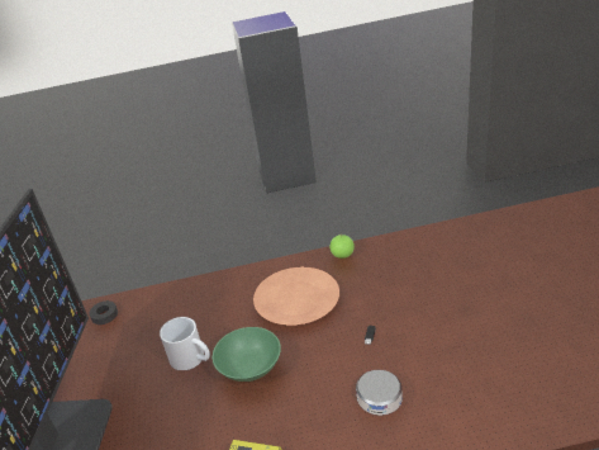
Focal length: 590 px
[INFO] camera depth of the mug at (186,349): 122 cm
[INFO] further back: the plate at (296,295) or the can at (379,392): the plate
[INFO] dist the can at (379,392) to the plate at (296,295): 36 cm
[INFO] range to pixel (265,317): 133 cm
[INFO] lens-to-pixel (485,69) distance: 273 cm
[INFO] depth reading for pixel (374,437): 106 cm
